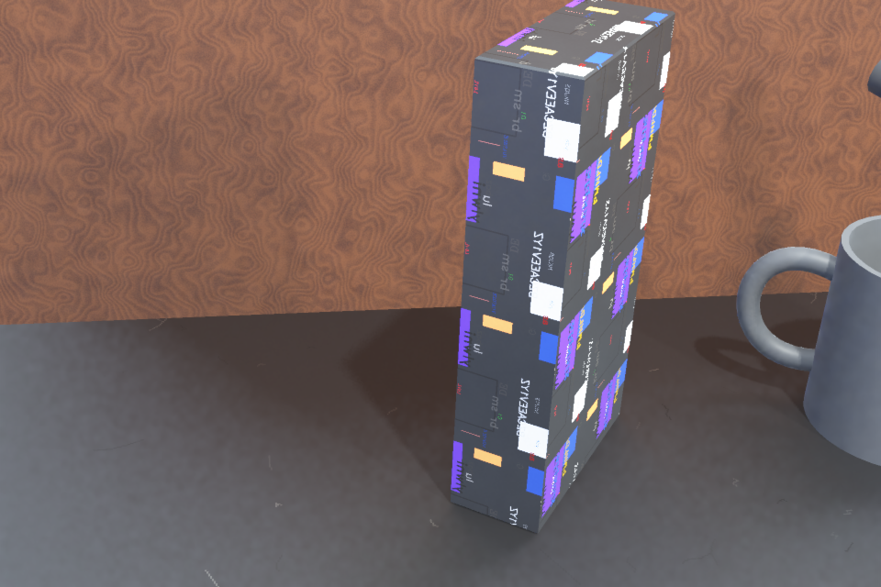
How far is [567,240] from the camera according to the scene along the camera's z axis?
0.367 m

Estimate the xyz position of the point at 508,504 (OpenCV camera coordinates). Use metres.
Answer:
(0.025, 0.078, 0.426)

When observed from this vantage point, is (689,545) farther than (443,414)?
No

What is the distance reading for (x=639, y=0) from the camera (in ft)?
2.002

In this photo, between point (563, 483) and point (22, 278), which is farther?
point (22, 278)

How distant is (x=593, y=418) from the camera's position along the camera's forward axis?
456mm

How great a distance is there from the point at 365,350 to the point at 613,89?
0.209 meters

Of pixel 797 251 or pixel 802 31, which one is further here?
pixel 802 31

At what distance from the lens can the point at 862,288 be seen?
452 mm

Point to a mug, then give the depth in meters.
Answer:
(841, 337), 0.468 meters

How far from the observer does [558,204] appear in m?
0.363

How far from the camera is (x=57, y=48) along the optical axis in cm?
57.7

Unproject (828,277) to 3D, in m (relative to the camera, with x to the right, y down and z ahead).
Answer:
(0.162, -0.007, 0.480)

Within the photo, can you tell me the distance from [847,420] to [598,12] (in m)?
0.200

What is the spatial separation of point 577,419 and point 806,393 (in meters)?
0.129

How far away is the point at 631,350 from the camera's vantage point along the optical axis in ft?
1.782

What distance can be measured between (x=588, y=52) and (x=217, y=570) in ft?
0.712

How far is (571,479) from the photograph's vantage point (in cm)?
44.9
